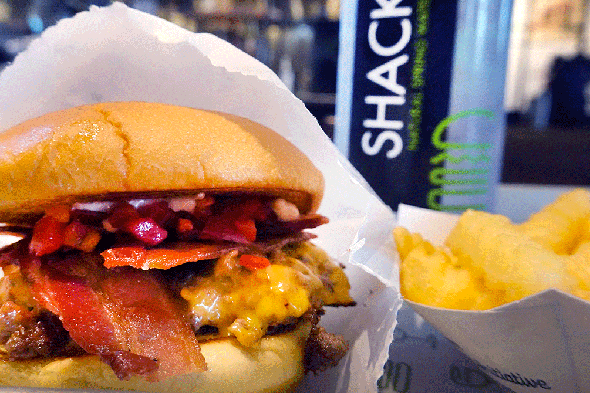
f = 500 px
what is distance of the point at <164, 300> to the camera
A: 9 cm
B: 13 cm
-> B
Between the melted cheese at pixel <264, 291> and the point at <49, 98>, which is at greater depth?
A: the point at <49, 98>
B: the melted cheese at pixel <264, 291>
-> A
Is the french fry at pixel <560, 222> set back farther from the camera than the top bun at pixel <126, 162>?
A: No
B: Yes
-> B
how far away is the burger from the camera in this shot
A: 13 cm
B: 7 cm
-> A
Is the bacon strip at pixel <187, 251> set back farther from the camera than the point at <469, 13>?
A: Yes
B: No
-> B
